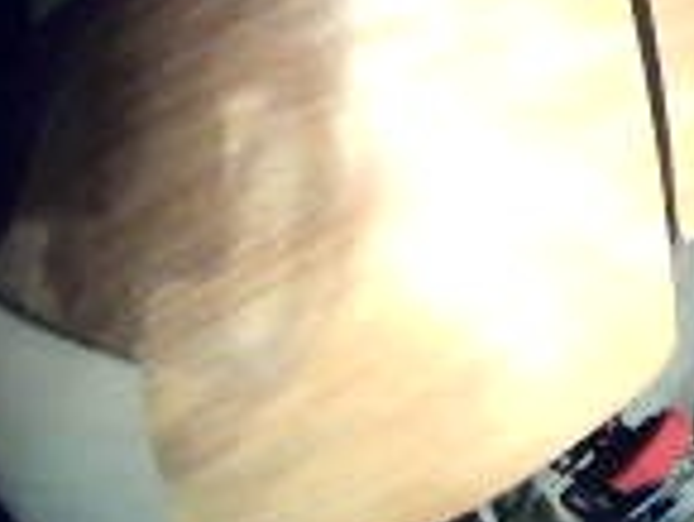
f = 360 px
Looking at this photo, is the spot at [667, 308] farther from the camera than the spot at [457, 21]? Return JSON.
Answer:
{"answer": true}
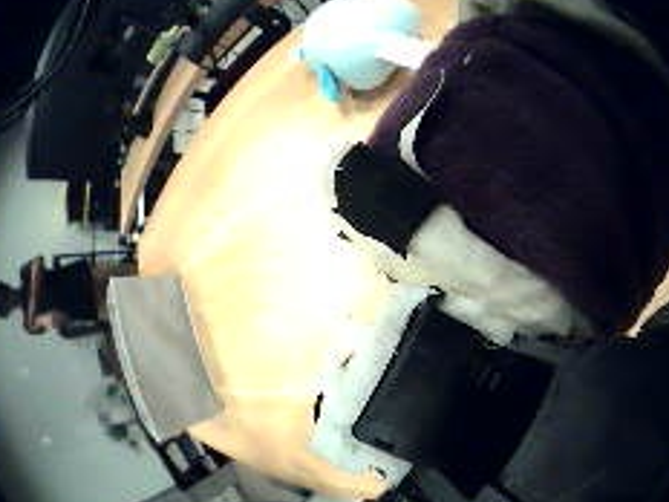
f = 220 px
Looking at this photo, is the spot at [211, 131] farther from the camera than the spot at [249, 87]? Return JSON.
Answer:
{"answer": true}
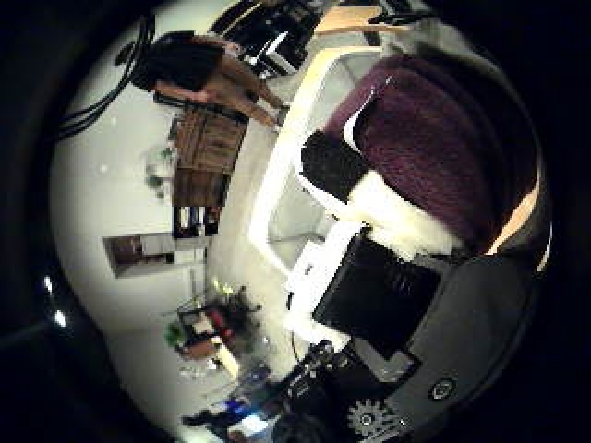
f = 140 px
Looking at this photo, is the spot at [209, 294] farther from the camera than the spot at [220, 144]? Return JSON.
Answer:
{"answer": true}
